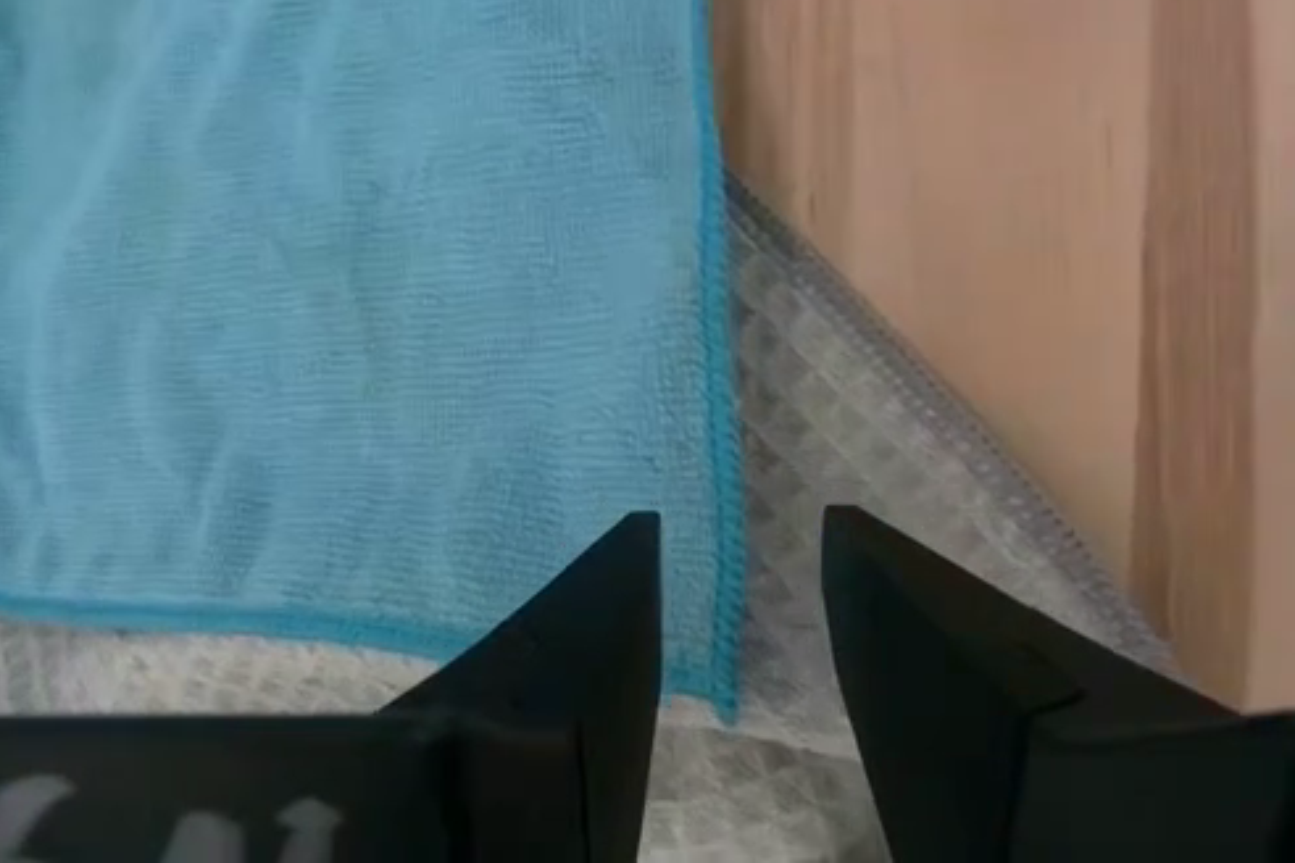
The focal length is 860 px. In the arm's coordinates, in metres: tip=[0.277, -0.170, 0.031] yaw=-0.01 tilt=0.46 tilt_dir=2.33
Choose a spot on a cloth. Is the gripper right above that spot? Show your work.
Cloth: at (864, 438)
Spot straight below the gripper: (790, 504)
Gap right in the image: about 0.012 m
Gap up in the image: about 0.011 m
Image right, in the arm's axes = (cos(yaw), sin(yaw)) = (cos(-0.01), sin(-0.01)) = (1.000, -0.010)
Image up, in the arm's axes = (-sin(yaw), cos(yaw)) = (0.010, 1.000)
Move = gap right * image right + gap up * image up = 0.012 * (1.000, -0.010) + 0.011 * (0.010, 1.000) = (0.012, 0.011) m
Goal = tip + move = (0.277, -0.170) + (0.012, 0.011) = (0.289, -0.159) m
Length of the move = sqrt(0.012^2 + 0.011^2) = 0.016 m
Lined up (within 0.02 m)? 0.016 < 0.02, so yes
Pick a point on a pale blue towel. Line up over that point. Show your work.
Pale blue towel: at (267, 261)
Spot straight below the gripper: (790, 504)
Gap right in the image: about -0.109 m
Gap up in the image: about 0.046 m
Image right, in the arm's axes = (cos(yaw), sin(yaw)) = (cos(-0.01), sin(-0.01)) = (1.000, -0.010)
Image up, in the arm's axes = (-sin(yaw), cos(yaw)) = (0.010, 1.000)
Move = gap right * image right + gap up * image up = -0.109 * (1.000, -0.010) + 0.046 * (0.010, 1.000) = (-0.109, 0.047) m
Goal = tip + move = (0.277, -0.170) + (-0.109, 0.047) = (0.168, -0.123) m
Length of the move = sqrt((-0.109)^2 + 0.047^2) = 0.119 m
Already lined up (within 0.02 m)? 0.119 >= 0.02, so no
